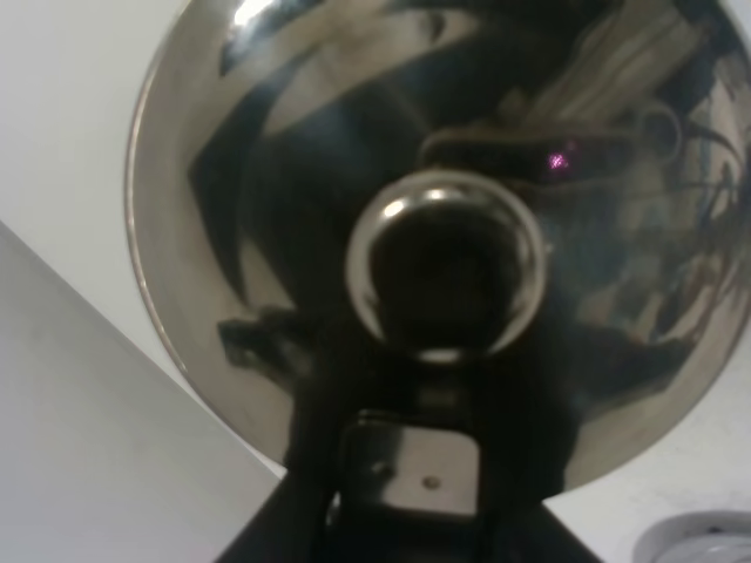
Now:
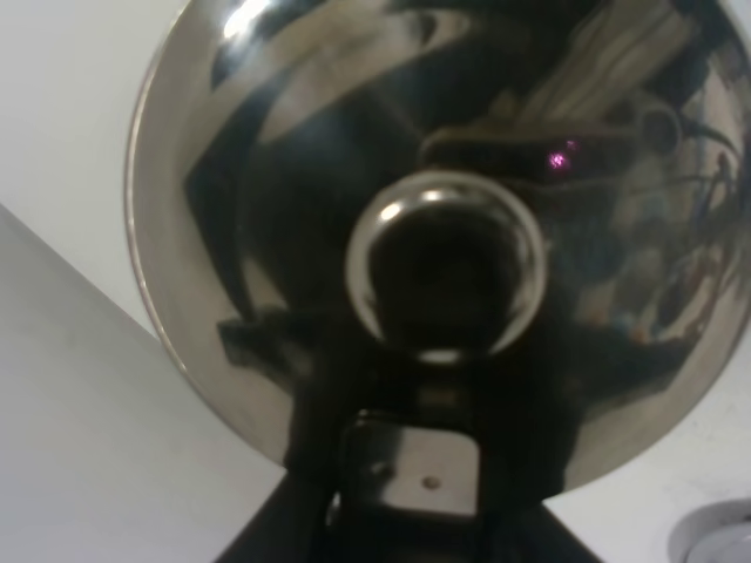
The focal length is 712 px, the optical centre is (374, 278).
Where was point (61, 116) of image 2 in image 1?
[41, 109]
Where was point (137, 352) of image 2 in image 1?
[108, 352]
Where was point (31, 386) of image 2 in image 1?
out of view
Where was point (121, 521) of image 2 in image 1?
[85, 523]
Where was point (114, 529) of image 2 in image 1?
[77, 532]
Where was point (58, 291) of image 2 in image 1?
[29, 287]
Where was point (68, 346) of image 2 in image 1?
[37, 343]
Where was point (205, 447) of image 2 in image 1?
[174, 450]
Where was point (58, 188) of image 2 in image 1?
[34, 182]
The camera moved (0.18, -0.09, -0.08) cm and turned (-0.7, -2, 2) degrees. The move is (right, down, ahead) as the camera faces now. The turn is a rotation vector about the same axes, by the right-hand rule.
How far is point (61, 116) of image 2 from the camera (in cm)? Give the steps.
Match in image 1: (41, 109)
Lens distortion: small
With the camera's turn undone = (41, 109) rotated by (0.7, 2, -2) degrees = (64, 114)
Shift in x = 64 - 61 = 3 px, too small to triangulate
Estimated depth ≈ 29.6 cm
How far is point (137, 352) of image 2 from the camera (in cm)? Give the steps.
Match in image 1: (108, 352)
Lens distortion: small
With the camera's turn undone = (108, 352) rotated by (0.7, 2, -2) degrees = (139, 351)
Shift in x = 139 - 137 = 2 px, too small to triangulate
Estimated depth ≈ 42.9 cm
